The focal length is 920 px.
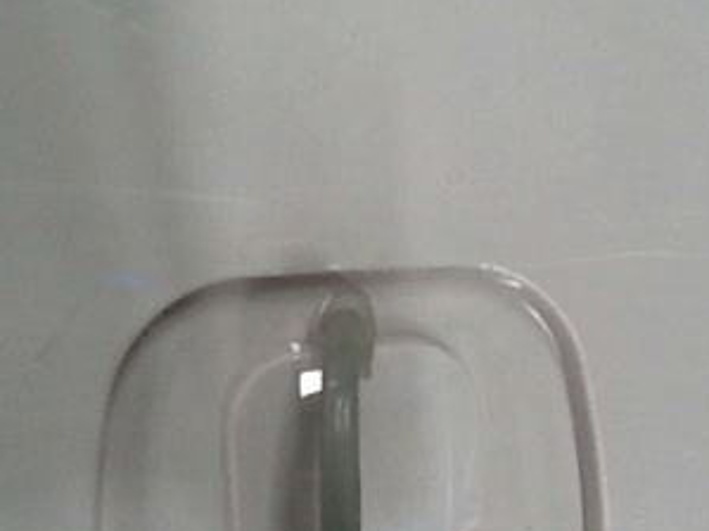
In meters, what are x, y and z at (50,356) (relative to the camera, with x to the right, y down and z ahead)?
(-0.054, 0.016, 0.167)

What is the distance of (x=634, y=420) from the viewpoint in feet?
0.612

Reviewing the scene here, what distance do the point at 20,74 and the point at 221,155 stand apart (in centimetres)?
3.7

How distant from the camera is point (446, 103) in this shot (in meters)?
0.177

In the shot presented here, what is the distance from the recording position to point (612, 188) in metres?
0.184

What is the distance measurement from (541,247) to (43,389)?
0.098 meters

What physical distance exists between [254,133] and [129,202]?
26 millimetres

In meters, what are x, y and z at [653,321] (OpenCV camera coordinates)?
(0.062, 0.012, 0.186)

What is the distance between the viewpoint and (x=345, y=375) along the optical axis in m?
0.167

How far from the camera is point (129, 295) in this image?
16.9 cm

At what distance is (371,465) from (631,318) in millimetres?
61

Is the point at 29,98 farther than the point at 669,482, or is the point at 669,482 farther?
the point at 669,482

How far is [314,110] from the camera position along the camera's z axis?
173 mm

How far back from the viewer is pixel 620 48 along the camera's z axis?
0.601 ft

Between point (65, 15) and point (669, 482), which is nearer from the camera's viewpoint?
point (65, 15)

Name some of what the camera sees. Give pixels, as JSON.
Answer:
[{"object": "clear handle", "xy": [340, 420]}]

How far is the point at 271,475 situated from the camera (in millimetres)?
177
